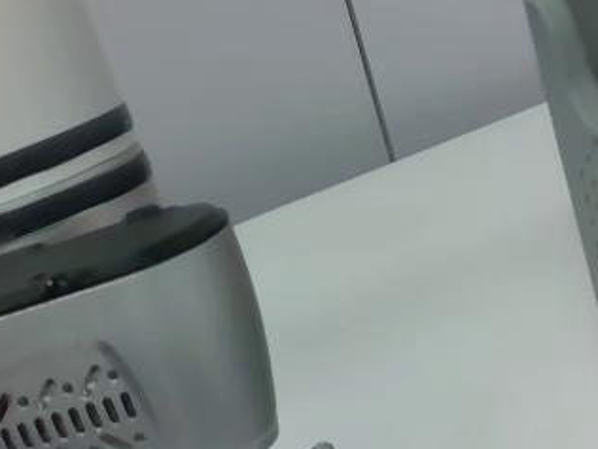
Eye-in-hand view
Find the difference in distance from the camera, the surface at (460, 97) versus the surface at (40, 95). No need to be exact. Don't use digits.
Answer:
Five hundred ninety millimetres
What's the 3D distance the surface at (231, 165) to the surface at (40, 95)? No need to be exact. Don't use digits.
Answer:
Five hundred eighty-seven millimetres
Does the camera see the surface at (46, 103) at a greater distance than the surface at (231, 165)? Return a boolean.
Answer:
False
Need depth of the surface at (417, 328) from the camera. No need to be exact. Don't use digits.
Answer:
Five hundred ninety-two millimetres
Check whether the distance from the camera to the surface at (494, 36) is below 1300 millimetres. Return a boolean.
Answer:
True
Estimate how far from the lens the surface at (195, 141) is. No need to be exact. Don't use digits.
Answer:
Eight hundred twenty-three millimetres
